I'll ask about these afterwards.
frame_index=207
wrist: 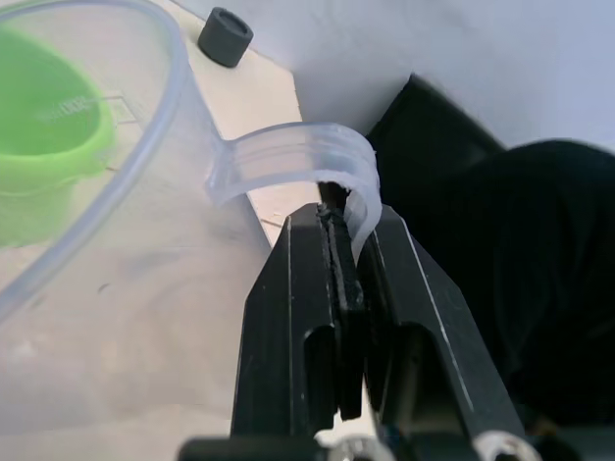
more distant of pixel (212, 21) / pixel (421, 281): pixel (212, 21)
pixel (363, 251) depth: 7.0cm
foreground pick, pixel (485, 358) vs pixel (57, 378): pixel (485, 358)
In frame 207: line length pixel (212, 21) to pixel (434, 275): 55.6cm
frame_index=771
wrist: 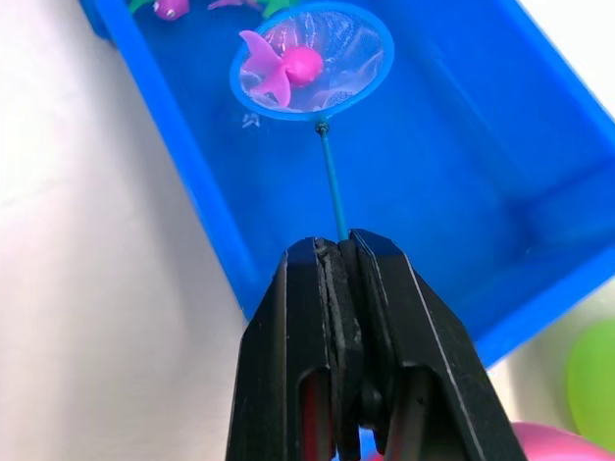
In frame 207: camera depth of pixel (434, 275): 6.4cm
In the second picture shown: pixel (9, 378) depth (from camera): 17.0cm
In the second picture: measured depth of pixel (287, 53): 17.6cm
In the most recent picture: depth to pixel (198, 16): 21.9cm
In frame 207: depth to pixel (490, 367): 6.0cm
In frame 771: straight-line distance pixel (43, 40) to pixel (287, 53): 16.4cm
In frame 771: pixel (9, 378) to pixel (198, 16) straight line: 20.8cm
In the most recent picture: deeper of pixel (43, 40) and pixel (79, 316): pixel (43, 40)
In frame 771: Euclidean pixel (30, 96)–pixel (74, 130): 3.3cm
